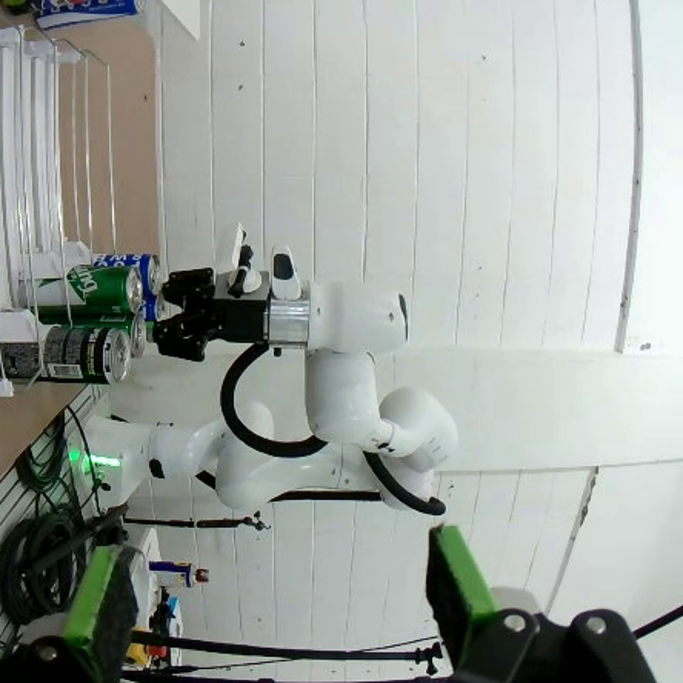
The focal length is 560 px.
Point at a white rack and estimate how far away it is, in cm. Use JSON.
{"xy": [17, 245], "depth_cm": 55.5}
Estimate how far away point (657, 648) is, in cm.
275.8
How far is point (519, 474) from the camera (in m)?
2.445
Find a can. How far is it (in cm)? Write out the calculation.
Pixel: (89, 288)
Opposite edges: (87, 266), (87, 313)
Span in pixels = 313 - 266 = 47 px
Real span ≈ 4.9 cm
Depth = focal length · real span / span in pixels = 560 · 4.9 / 47 = 58.4 cm
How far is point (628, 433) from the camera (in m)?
2.340
